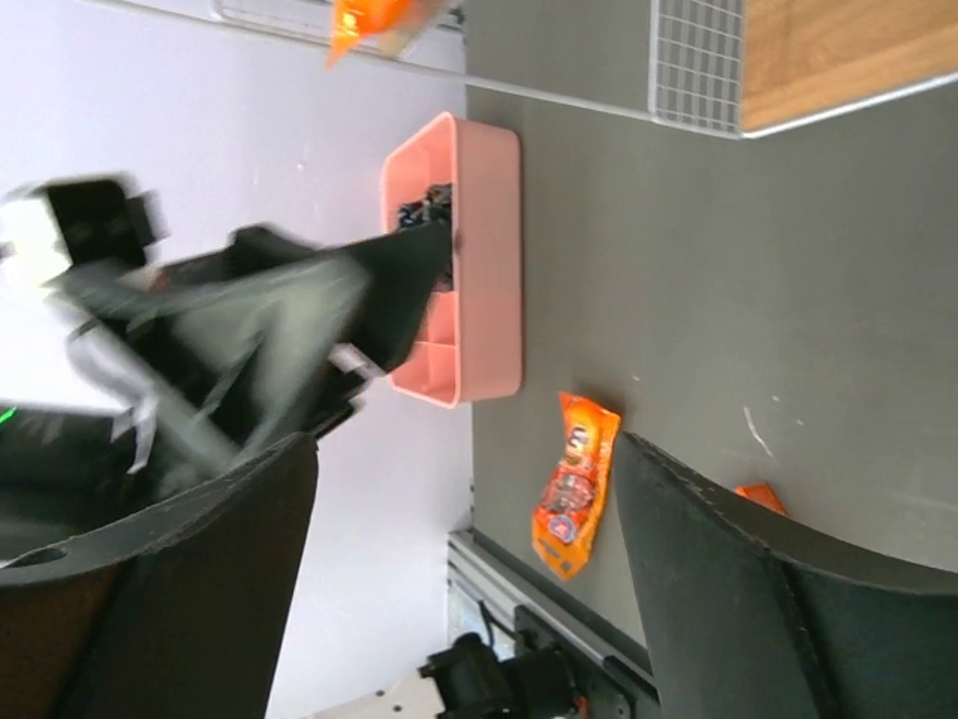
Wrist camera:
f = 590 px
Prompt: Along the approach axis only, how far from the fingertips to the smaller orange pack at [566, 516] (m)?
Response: 0.160 m or so.

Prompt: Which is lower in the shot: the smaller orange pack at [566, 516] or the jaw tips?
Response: The smaller orange pack at [566, 516] is lower in the shot.

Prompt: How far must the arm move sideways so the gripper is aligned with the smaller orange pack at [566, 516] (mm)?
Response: 85 mm right to line up with the smaller orange pack at [566, 516].

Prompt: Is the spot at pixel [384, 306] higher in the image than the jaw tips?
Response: Yes.

